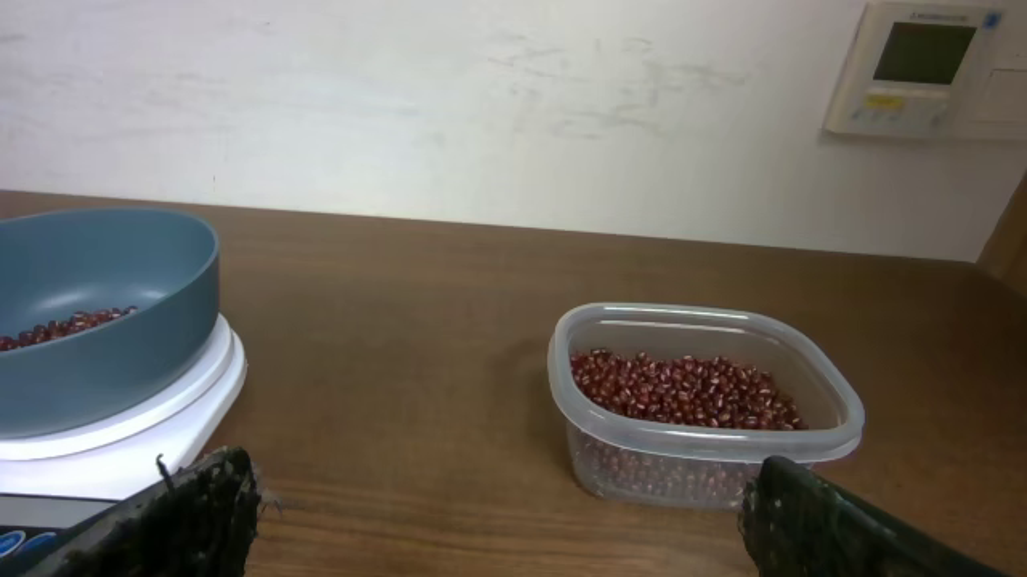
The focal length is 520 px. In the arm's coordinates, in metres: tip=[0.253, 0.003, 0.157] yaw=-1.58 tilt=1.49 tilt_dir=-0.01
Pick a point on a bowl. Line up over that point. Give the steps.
Bowl: pixel (98, 258)
Where the gripper would land: below the image
Error right in the image ≈ -0.275 m
Error up in the image ≈ 0.246 m
Image right, in the arm's axes = (cos(yaw), sin(yaw)) = (cos(-1.58), sin(-1.58)) = (-0.009, -1.000)
Image up, in the arm's axes = (-sin(yaw), cos(yaw)) = (1.000, -0.009)
Move = error right × image right + error up × image up = -0.275 × (-0.009, -1.000) + 0.246 × (1.000, -0.009) = (0.248, 0.273) m
New position = tip + move = (0.253, 0.003) + (0.248, 0.273) = (0.501, 0.276) m
Distance to move = √(0.248² + 0.273²) = 0.369 m
Lined up already (within 0.02 m)? 0.369 ≥ 0.02, so no
